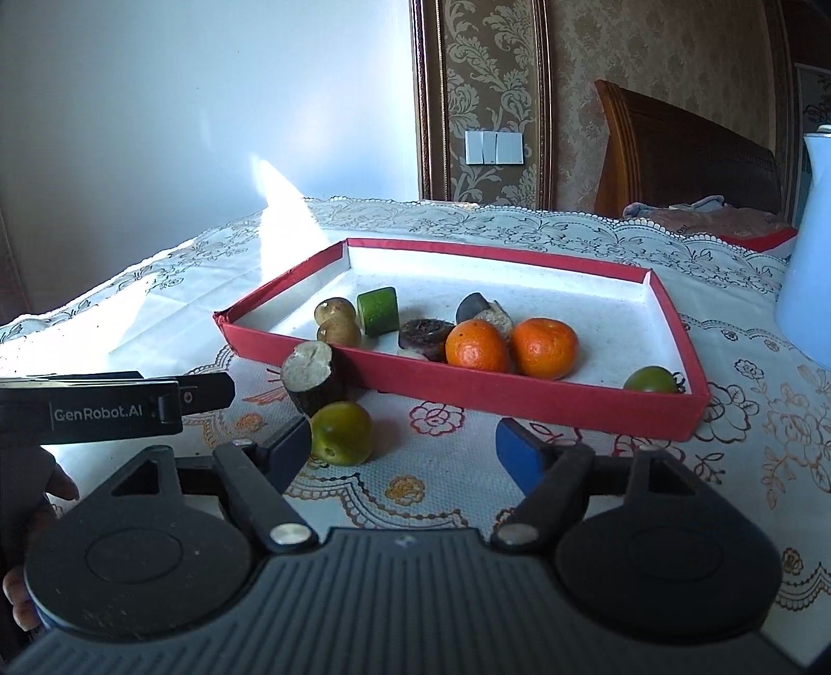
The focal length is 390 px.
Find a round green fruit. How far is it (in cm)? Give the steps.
Location: (342, 427)
Edge pixels: (341, 401), (341, 465)
Apparent size = 465 - 401 = 64 px
True size ≈ 3.1 cm
Distance = focal length × true size / apparent size = 390 × 3.1 / 64 = 18.9 cm
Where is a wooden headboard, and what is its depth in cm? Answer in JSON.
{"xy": [668, 156], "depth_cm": 103.1}
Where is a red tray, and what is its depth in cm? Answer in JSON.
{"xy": [621, 312], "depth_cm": 29.8}
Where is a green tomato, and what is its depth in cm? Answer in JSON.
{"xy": [653, 378], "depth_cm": 17.7}
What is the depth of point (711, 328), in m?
0.267
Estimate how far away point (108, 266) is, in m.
0.819
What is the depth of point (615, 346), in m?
0.256
